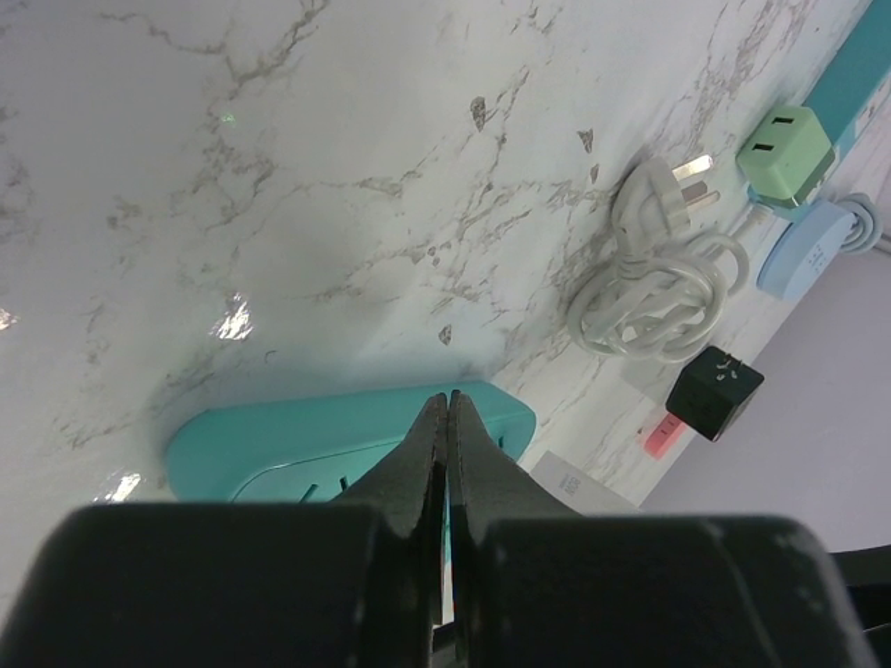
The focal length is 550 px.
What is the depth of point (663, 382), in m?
0.505
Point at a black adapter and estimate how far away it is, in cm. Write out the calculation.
Pixel: (716, 386)
Opposite edges: (689, 424), (734, 358)
Size in the image = √((734 - 689)² + (424 - 358)²) = 80 px
True size ≈ 7.9 cm
Depth = focal length · true size / size in the image = 550 · 7.9 / 80 = 54.3 cm
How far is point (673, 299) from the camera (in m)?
0.312
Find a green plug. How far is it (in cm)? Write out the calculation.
Pixel: (787, 156)
Opposite edges: (754, 130), (819, 181)
Size in the image = √((819 - 754)² + (181 - 130)²) = 83 px
True size ≈ 5.0 cm
Depth = focal length · true size / size in the image = 550 · 5.0 / 83 = 33.1 cm
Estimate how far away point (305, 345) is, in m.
0.165
